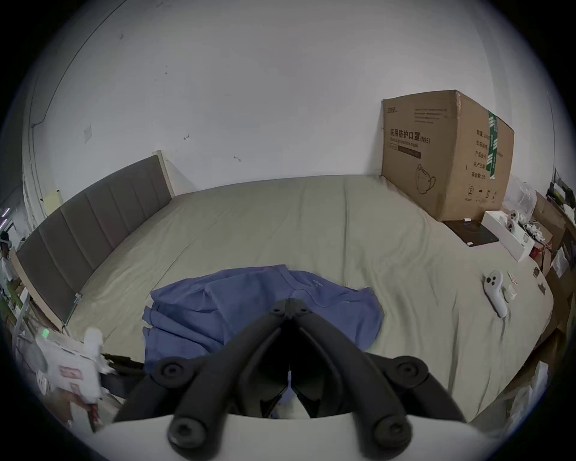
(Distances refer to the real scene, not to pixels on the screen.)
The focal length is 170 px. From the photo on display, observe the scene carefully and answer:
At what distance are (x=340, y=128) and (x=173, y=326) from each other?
44.42 inches

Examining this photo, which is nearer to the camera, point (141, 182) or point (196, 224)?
point (196, 224)

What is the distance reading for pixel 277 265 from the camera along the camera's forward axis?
396mm

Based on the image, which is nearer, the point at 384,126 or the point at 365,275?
the point at 365,275

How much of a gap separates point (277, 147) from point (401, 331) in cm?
101.9

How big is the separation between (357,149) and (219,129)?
85.7 centimetres

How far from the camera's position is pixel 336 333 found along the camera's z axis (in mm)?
69

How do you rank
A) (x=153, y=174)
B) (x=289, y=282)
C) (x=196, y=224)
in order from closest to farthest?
(x=289, y=282)
(x=196, y=224)
(x=153, y=174)

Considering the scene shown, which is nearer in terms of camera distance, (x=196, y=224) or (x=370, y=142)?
(x=196, y=224)

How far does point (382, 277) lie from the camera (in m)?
0.331

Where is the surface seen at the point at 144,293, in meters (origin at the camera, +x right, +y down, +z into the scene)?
(-0.397, 0.173, 0.342)

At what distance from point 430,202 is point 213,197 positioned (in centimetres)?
106.1

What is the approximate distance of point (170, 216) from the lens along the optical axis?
2.472 ft

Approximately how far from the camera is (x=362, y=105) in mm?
760

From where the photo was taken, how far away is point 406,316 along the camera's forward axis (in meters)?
0.243

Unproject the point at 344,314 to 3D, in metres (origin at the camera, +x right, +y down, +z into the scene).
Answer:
(0.098, 0.144, 0.263)

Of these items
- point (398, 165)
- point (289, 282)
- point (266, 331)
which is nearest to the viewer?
point (266, 331)

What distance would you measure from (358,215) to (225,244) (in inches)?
17.92

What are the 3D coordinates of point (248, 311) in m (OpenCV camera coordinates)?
(-0.070, 0.143, 0.277)

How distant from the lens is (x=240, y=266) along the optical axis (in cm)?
41.3

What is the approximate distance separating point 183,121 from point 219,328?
3.930ft

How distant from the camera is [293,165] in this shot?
995 mm

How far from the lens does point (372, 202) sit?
633 mm
